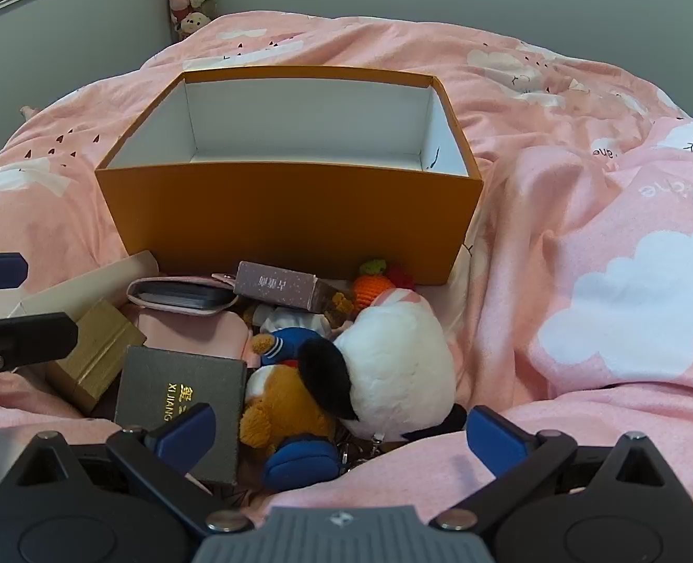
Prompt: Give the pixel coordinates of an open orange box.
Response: column 292, row 213

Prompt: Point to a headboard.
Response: headboard not visible

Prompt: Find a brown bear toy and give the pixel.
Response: column 286, row 406

